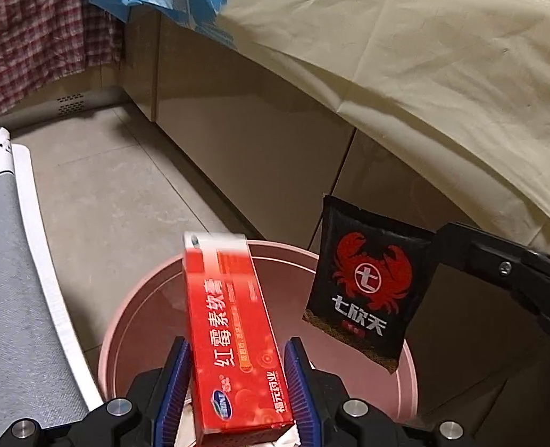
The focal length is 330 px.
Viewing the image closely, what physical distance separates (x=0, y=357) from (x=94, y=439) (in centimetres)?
14.7

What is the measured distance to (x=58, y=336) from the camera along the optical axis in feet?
0.521

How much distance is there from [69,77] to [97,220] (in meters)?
0.615

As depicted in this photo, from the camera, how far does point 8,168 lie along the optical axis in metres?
0.252

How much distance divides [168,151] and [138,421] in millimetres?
933

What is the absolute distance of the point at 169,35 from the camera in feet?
2.064

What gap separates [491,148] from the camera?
7.50 inches

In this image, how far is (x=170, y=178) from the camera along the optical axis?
0.825 metres

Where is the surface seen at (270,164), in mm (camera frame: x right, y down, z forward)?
(-6, -92, 505)

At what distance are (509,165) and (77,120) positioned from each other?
4.008 ft

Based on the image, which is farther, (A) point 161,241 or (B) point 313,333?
(A) point 161,241

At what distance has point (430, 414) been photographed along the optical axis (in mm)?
357

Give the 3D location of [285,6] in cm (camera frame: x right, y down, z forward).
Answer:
(1.8, -23.4, 29.6)

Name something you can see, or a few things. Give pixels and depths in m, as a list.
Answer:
- pink bin (143, 338): 0.253 m
- cream cloth (452, 50): 0.196 m
- black snack packet (367, 290): 0.171 m
- red ointment box (234, 300): 0.135 m

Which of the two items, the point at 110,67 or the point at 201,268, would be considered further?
the point at 110,67

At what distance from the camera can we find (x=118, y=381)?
199 mm

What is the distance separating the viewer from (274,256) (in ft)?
1.046

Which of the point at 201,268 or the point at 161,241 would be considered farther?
the point at 161,241
